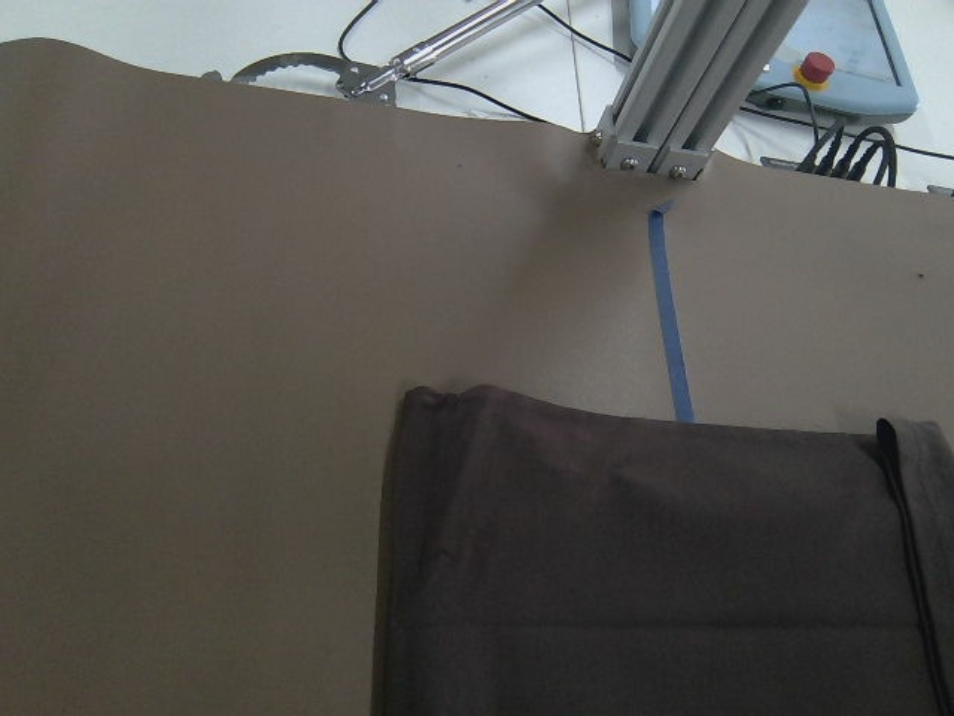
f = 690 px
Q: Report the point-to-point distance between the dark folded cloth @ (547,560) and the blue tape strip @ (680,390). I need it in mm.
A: 121
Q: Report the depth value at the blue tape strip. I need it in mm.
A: 368
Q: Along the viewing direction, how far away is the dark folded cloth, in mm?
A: 309
